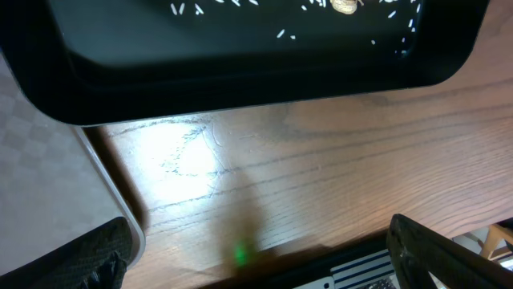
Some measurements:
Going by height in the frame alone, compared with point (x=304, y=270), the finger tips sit higher.
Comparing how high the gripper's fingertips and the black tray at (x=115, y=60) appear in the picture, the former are lower.
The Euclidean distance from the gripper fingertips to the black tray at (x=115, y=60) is 15 cm.
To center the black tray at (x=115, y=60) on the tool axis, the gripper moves 9 cm left and 5 cm up.
